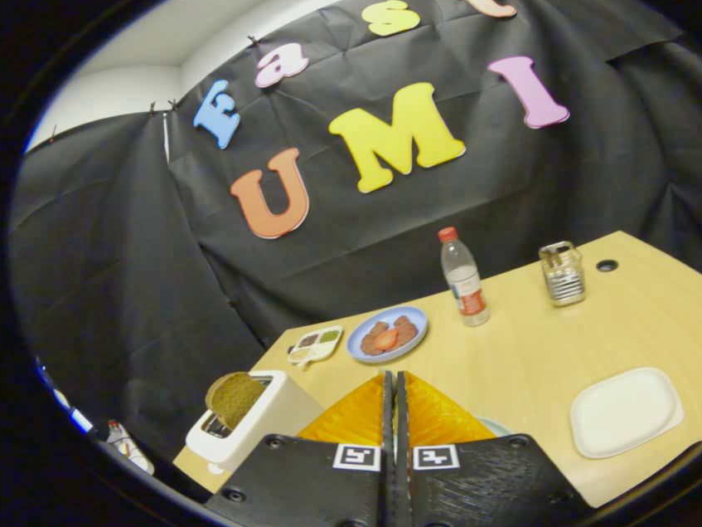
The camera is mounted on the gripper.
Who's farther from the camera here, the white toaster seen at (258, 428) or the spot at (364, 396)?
the white toaster seen at (258, 428)
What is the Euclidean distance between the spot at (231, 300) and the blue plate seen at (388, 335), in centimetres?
76.3 cm
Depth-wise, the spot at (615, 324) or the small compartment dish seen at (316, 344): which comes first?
the spot at (615, 324)
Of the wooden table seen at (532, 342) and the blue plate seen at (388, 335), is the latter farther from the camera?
yes
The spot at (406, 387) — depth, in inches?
4.7 in
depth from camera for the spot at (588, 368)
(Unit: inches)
9.2 in
